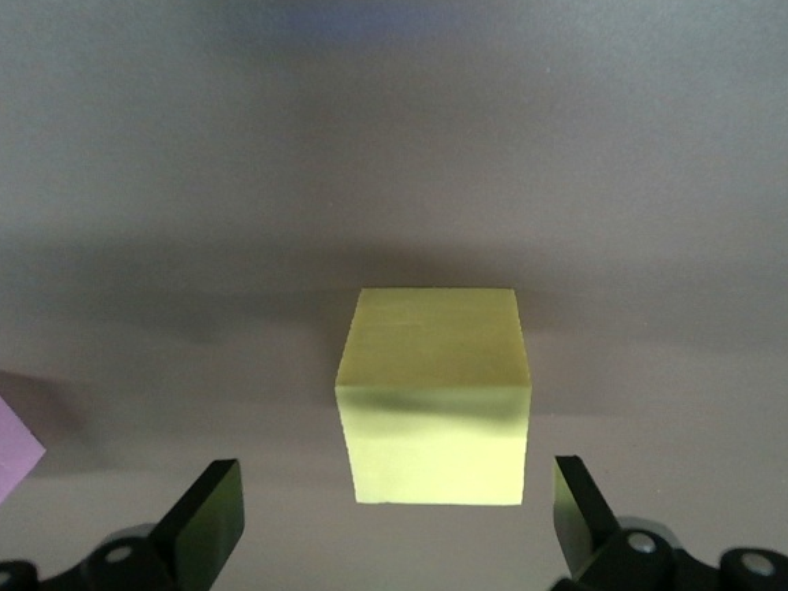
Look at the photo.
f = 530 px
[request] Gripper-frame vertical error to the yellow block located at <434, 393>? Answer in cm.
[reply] 2.0 centimeters up
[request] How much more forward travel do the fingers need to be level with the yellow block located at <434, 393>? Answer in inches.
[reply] around 0.3 inches
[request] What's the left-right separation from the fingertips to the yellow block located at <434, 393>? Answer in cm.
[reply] 1.1 centimeters to the right
